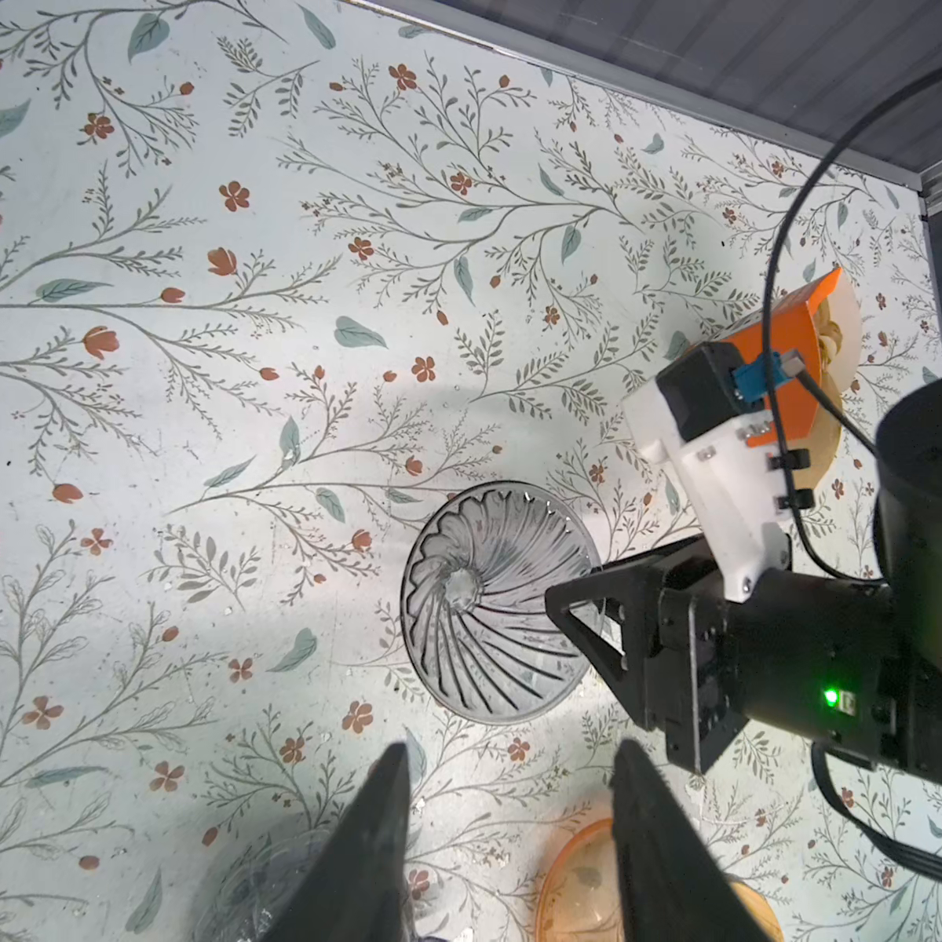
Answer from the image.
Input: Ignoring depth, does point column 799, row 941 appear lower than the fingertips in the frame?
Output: yes
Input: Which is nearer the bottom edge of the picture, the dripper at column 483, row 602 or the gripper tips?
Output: the gripper tips
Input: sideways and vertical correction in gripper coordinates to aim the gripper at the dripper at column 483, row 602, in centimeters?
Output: left 1.3 cm, down 12.3 cm
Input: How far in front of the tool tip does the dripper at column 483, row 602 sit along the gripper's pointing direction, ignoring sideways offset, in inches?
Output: 7.6 in
